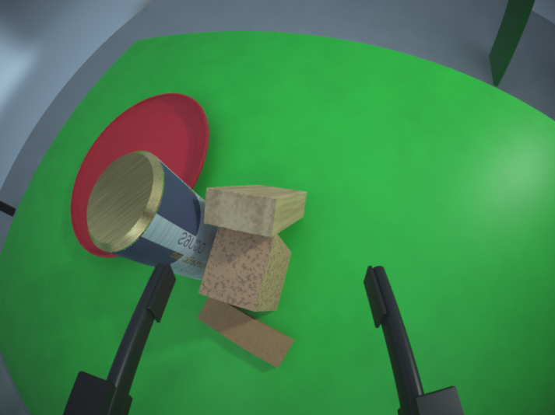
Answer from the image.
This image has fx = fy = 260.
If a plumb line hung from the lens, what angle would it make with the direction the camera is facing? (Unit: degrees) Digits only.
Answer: 25
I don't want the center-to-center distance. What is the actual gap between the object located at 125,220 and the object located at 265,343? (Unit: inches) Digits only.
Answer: 0.5
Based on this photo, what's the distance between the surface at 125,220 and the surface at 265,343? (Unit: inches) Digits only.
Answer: 5.6
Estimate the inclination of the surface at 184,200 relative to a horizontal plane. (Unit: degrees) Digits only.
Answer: 90
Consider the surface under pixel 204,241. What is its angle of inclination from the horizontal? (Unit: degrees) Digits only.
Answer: 90
